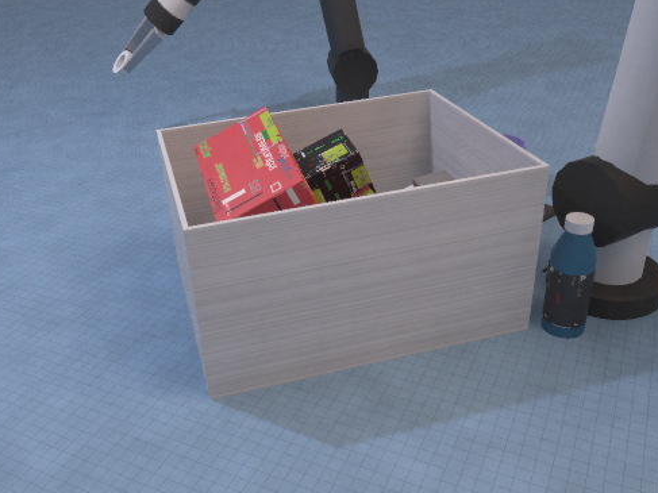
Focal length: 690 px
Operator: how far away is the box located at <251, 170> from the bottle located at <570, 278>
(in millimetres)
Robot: Somewhere around 387 mm.
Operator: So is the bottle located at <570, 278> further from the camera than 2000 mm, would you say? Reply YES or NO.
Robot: NO
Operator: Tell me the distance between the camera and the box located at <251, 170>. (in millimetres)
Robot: Somewhere near 752 mm.
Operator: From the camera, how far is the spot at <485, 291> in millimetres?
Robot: 824 mm.
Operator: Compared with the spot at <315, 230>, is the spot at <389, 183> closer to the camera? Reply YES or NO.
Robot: NO
